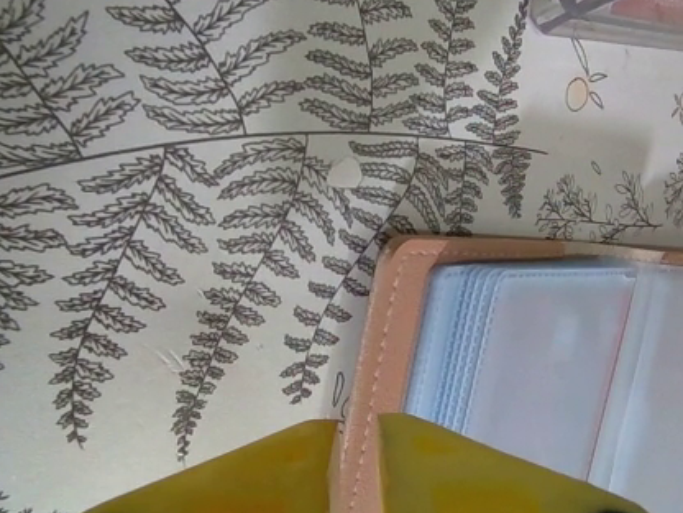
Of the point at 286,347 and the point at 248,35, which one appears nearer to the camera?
the point at 248,35

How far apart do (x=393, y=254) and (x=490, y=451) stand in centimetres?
4.4

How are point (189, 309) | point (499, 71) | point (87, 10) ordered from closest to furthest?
1. point (87, 10)
2. point (189, 309)
3. point (499, 71)

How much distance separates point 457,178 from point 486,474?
7.0cm

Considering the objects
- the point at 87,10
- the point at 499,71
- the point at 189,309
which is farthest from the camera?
the point at 499,71

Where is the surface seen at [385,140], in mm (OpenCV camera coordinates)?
(8, -21, 116)

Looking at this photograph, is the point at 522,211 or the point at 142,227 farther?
the point at 522,211

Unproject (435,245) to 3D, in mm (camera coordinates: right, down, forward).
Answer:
(18, -2, 121)

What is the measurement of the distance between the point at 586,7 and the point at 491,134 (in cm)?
3.5

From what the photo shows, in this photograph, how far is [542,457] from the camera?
0.150m

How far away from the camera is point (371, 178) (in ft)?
0.383

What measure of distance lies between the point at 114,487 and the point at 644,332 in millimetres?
136

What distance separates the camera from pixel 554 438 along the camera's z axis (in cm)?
15.1

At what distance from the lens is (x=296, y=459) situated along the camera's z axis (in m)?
0.079

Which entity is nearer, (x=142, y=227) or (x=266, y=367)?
(x=142, y=227)

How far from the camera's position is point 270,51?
0.322 feet

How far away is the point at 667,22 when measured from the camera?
15.1cm

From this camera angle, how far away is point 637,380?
0.174m

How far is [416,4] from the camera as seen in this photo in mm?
112

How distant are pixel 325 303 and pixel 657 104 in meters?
0.113

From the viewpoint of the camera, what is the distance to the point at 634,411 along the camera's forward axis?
0.584 ft

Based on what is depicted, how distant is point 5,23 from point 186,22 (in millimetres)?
23

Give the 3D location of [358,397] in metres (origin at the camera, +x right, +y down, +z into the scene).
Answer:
(0.003, 0.026, 0.121)
